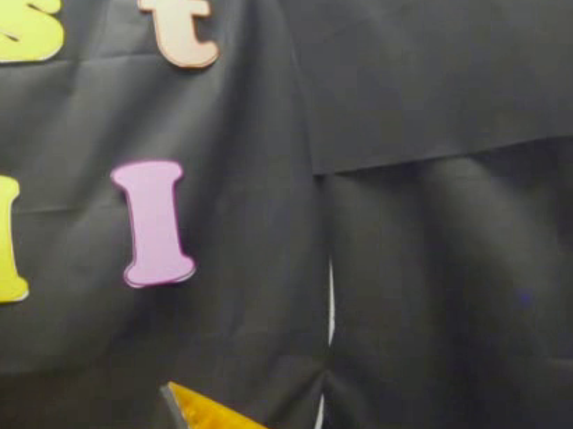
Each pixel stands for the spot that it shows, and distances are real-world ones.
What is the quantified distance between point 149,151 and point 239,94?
304mm

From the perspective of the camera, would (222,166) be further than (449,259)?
Yes

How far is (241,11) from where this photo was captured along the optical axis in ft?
3.865

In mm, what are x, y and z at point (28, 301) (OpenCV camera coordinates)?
(-557, 228, 854)

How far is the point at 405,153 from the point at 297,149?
316 millimetres

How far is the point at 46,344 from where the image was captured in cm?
86.9

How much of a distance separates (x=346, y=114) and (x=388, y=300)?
0.498m

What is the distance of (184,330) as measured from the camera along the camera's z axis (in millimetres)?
1044

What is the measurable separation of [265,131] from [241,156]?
0.102 m

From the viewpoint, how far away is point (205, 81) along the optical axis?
1098 mm

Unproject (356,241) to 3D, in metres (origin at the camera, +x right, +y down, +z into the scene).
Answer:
(0.179, 0.073, 1.121)

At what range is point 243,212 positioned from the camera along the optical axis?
3.652 ft

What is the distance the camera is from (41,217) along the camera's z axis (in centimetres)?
88.2

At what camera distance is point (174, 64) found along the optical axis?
41.96 inches

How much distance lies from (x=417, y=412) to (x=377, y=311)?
0.303 metres

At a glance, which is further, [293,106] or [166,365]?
[293,106]

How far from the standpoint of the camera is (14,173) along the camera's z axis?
0.860 m

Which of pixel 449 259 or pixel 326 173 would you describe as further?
pixel 326 173

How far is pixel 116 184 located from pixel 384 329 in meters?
0.756

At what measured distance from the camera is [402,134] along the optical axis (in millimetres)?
984

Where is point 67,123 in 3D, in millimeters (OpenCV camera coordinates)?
(-495, -250, 933)
